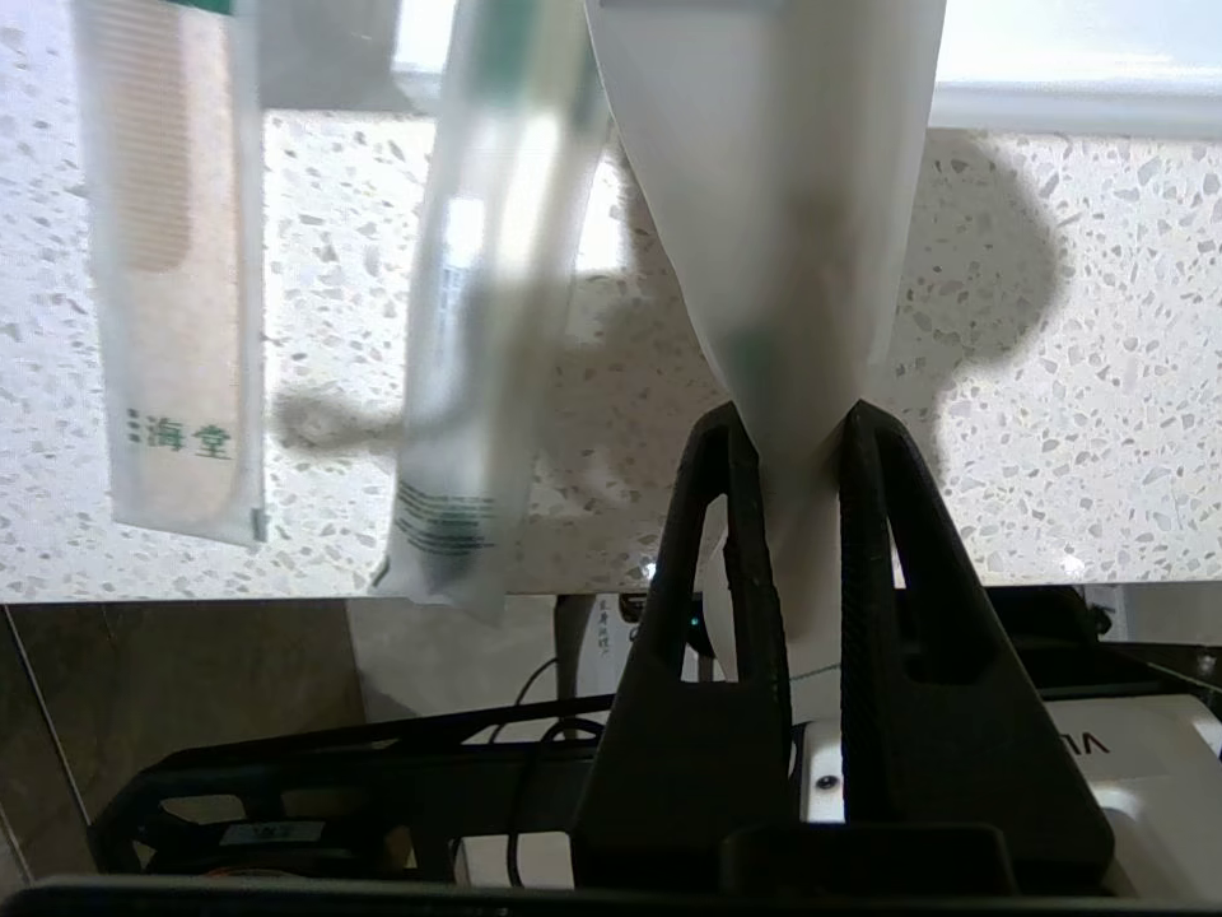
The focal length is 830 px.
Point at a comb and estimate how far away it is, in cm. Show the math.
Position in the image: (176, 280)
Endpoints: (92, 276), (261, 266)
Apparent span = √((261 − 92)² + (276 − 266)²) = 169 px
Actual span ≈ 3.9 cm
Distance = focal length × actual span / apparent span = 830 × 3.9 / 169 = 19.2 cm
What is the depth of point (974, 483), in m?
0.24
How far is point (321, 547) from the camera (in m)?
0.23
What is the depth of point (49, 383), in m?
0.20
